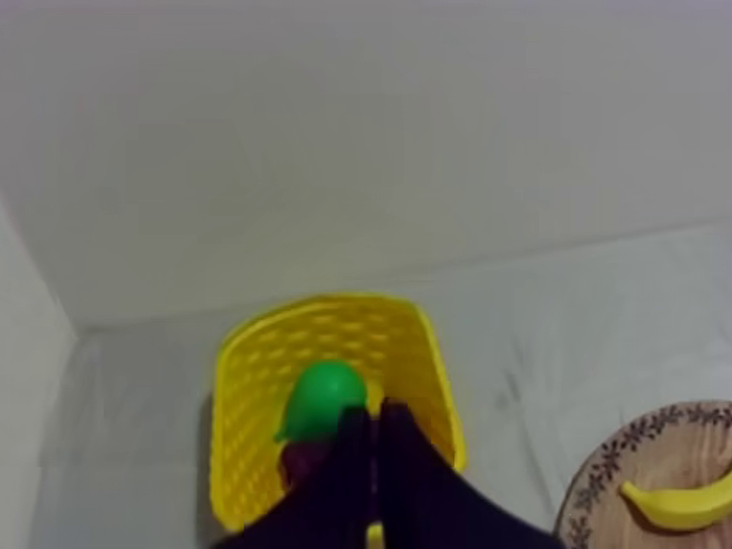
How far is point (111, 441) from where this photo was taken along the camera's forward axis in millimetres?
565

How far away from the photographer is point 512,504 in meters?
0.455

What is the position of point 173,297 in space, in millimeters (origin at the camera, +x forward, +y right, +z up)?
(678, -240, -28)

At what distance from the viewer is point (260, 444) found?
0.466m

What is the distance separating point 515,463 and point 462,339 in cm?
16.4

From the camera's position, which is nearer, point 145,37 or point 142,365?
point 145,37

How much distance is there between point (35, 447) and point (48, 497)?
0.185ft

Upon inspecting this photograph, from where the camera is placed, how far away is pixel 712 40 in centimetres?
53.1

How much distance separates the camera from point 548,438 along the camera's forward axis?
499 mm

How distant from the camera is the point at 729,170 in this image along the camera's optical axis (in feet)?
2.067

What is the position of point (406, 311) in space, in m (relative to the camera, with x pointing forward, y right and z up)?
(0.516, 0.037, -0.034)

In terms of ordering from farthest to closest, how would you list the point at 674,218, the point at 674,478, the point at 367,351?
the point at 674,218, the point at 367,351, the point at 674,478

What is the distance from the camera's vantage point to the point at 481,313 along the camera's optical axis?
635 mm

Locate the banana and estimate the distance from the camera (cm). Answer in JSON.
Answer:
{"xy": [696, 494], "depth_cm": 39.7}

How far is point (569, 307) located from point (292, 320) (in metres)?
0.318

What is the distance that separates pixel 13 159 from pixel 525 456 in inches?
24.76

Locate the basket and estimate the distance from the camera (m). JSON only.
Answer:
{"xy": [253, 440], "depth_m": 0.458}

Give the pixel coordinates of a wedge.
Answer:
(374,419)

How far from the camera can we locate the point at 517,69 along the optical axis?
55.1 cm

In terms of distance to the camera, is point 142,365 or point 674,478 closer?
point 674,478
